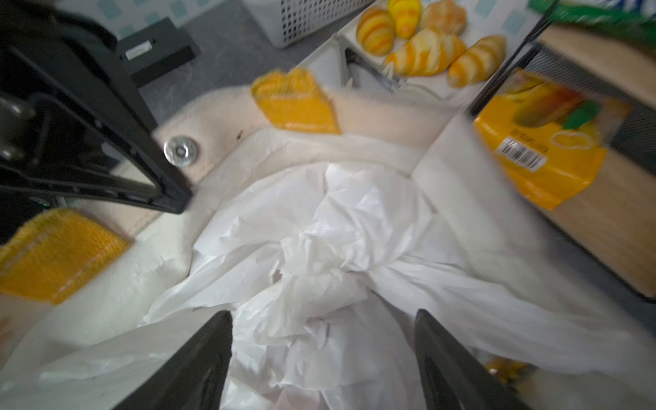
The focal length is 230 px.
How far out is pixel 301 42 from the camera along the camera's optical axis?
1.480 feet

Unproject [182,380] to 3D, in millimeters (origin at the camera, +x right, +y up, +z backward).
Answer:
(-39, -49, -65)

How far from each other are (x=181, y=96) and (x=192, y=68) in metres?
0.06

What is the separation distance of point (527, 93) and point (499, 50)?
13.3cm

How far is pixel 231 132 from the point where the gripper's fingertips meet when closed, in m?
0.10

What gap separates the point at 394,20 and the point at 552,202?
0.37m

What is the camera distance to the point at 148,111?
0.12 metres

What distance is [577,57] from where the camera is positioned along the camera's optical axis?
0.669 feet

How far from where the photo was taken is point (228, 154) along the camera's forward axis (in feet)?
0.42

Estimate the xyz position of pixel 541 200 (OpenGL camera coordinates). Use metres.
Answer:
(0.274, -0.005, -0.287)

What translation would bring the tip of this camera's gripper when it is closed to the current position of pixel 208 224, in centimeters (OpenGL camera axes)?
(-6.9, 3.4, -4.7)

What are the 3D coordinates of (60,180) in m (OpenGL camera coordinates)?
(-0.121, 0.007, -0.105)

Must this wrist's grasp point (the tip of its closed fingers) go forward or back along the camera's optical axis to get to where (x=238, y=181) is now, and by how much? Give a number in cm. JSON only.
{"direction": "forward", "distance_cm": 4.4}

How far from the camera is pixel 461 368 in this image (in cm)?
6.4

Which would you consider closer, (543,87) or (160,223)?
(160,223)

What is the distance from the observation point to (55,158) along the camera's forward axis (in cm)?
10.9

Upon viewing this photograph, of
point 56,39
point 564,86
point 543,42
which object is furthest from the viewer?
point 564,86

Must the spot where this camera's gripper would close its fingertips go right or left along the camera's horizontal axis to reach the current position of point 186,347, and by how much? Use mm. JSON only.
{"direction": "left", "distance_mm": 42}

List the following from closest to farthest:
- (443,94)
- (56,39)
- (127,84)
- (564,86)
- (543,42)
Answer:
(56,39), (127,84), (543,42), (564,86), (443,94)

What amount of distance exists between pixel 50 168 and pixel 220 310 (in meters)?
0.12

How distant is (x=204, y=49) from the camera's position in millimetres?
455

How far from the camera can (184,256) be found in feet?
0.47

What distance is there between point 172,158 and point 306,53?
0.41 meters

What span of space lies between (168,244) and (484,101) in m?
0.38

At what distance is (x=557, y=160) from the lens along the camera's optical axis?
262mm

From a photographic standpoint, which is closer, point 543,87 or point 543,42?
point 543,42

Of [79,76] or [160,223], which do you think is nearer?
[79,76]
